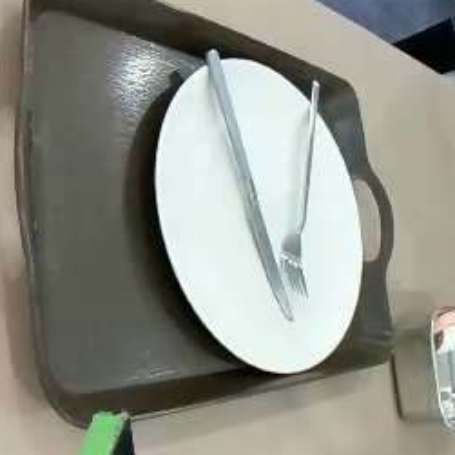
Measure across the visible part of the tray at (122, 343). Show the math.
Real size ≈ 28.1 cm
Opposite edges: (179, 9), (229, 398)
Size in pixels = √((229 - 179)² + (398 - 9)²) = 392 px
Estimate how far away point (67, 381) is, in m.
0.368
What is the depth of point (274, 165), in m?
0.546
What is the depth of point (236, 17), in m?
0.567
